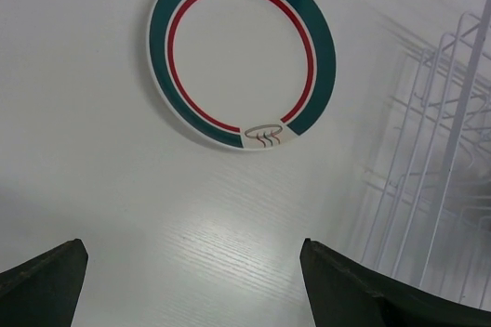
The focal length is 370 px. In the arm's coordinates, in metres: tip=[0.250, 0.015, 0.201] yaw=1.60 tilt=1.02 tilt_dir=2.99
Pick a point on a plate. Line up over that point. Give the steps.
Plate: pixel (243, 61)
Where the gripper would land: (142, 250)
Offset right in the picture ≈ 0.099 m
Offset up in the picture ≈ 0.193 m
Picture right, in the arm's axes = (cos(yaw), sin(yaw)) = (cos(1.60), sin(1.60)) = (-0.029, 1.000)
Picture up, in the arm's axes = (-sin(yaw), cos(yaw)) = (-1.000, -0.029)
Move = offset right · picture right + offset up · picture up = 0.099 · (-0.029, 1.000) + 0.193 · (-1.000, -0.029) = (-0.196, 0.093) m
Target = tip + move = (0.250, 0.015) + (-0.196, 0.093) = (0.054, 0.108) m
Distance to move = √((-0.196)² + 0.093²) = 0.217 m
Lined up to begin with (within 0.02 m)? 0.217 ≥ 0.02, so no
